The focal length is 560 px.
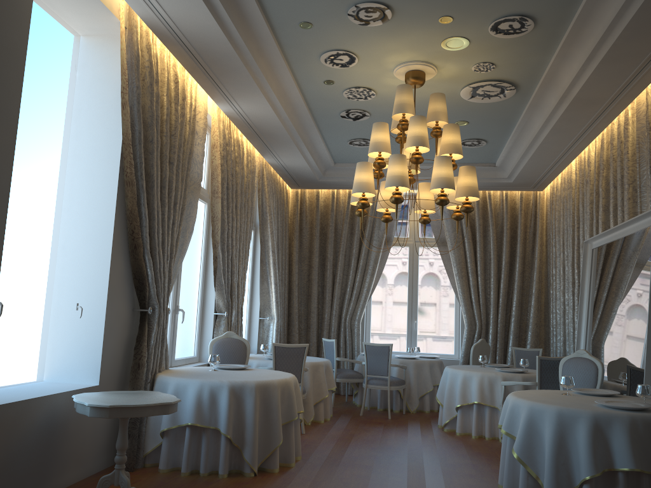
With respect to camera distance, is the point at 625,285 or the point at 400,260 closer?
the point at 625,285

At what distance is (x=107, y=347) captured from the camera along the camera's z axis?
16.7 feet

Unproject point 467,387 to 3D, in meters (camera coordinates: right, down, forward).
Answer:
(1.88, 1.90, 7.45)

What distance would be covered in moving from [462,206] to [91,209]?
12.2 feet

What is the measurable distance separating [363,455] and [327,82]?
14.3 ft

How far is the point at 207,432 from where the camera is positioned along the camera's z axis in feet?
16.6

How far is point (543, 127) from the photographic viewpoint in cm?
759

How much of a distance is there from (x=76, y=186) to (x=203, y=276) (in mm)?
2829

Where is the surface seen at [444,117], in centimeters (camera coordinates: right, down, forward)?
(132, -142, 630)

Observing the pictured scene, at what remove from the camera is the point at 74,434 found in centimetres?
461

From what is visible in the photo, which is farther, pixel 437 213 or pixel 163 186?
pixel 437 213

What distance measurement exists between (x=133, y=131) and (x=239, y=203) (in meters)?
2.97

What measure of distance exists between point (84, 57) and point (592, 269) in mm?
6473

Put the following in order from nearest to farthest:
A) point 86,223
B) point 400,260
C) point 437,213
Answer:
point 86,223 → point 437,213 → point 400,260

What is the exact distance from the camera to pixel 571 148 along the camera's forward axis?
8230 millimetres

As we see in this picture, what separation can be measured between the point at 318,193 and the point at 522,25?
6.56 metres

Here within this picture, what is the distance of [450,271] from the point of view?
1105cm

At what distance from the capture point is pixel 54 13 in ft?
16.7

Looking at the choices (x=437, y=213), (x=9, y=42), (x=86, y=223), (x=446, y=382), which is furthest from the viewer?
(x=437, y=213)

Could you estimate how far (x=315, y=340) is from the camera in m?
11.0

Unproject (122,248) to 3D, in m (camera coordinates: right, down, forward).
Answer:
(-1.91, 0.04, 5.31)

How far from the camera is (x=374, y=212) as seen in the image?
37.1ft
